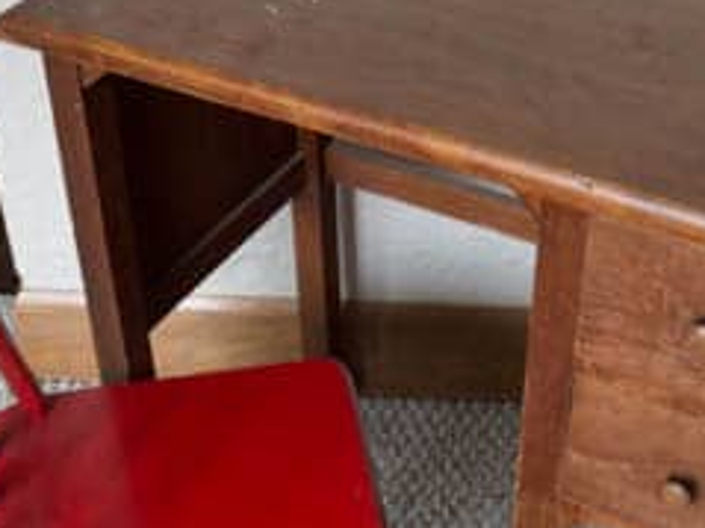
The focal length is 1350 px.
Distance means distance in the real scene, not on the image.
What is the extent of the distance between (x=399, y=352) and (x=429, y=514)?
0.74 feet

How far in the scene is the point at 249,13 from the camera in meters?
1.04

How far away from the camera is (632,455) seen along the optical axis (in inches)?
38.1

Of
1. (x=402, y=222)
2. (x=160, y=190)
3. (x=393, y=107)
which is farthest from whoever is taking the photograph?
(x=402, y=222)

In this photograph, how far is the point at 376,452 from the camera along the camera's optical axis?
1602 millimetres

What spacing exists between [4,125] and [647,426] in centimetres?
90

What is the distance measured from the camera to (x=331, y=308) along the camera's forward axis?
155cm

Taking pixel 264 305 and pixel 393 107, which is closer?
pixel 393 107

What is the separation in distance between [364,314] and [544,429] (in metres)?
0.65

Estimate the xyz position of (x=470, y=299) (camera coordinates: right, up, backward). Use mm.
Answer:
(142, -43, -1607)

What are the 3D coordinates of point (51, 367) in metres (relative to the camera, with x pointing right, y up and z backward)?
(-0.38, -0.13, -1.70)

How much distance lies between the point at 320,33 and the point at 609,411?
1.15 feet

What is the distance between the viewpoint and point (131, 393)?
1.13m

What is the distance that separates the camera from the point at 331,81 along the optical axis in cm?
95

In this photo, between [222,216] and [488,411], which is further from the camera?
[488,411]

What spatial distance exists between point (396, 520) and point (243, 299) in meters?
0.34

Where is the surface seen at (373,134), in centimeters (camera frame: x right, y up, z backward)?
(1, 9, -92)

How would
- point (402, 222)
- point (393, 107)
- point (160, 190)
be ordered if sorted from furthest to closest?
point (402, 222) → point (160, 190) → point (393, 107)

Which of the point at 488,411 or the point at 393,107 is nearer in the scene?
the point at 393,107

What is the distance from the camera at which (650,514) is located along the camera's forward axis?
3.25ft

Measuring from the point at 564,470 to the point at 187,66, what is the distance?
1.34ft

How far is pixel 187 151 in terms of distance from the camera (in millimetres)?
1271

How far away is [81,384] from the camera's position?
67.2 inches
